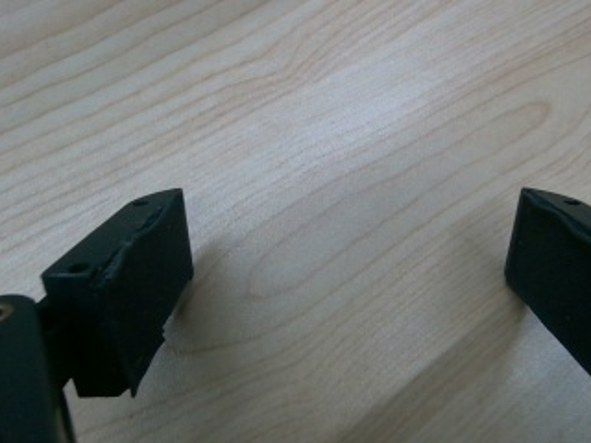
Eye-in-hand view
Which is at less depth: pixel 462,26 or pixel 540,397? -> pixel 540,397
Which is at less depth: pixel 303,346 or pixel 294,100? -> pixel 303,346
Which is at less depth: pixel 178,312 or pixel 543,24? -> pixel 178,312
What's the camera's distance to pixel 303,331? (in mm) Roughly is fine. Just the number. -> 95
How far apart are pixel 462,26 and pixel 543,24 in real space, point to point? (in mm) Roughly is fine. Just the number. -> 28
